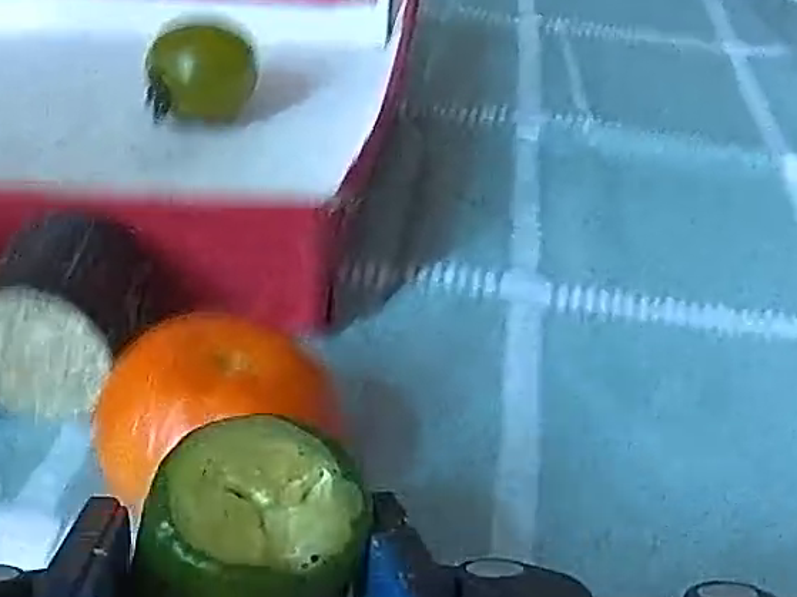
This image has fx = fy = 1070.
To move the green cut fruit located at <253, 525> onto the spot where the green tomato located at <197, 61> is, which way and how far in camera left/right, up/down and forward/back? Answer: 1.4 cm left, 9.1 cm up, 19.5 cm forward
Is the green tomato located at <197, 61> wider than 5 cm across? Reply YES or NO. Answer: NO
